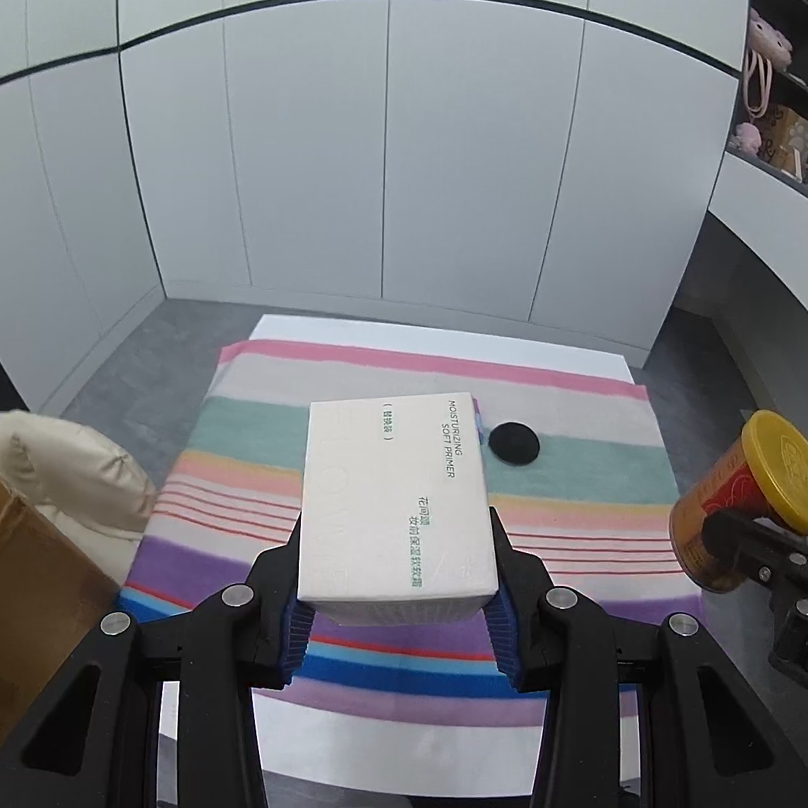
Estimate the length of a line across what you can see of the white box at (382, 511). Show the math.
Real size: about 4.2 cm
Edges: (300, 517), (488, 505)
Size in the image = sqrt((488 - 300)^2 + (517 - 505)^2) = 188 px
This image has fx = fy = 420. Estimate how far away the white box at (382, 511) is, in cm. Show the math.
Distance = focal length * real size / size in the image = 420 * 4.2 / 188 = 9.4 cm
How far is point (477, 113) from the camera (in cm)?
85.0
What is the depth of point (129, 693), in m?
0.048
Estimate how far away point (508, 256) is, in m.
1.130
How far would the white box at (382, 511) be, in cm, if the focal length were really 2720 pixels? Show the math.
Distance = focal length * real size / size in the image = 2720 * 4.2 / 188 = 60.8 cm
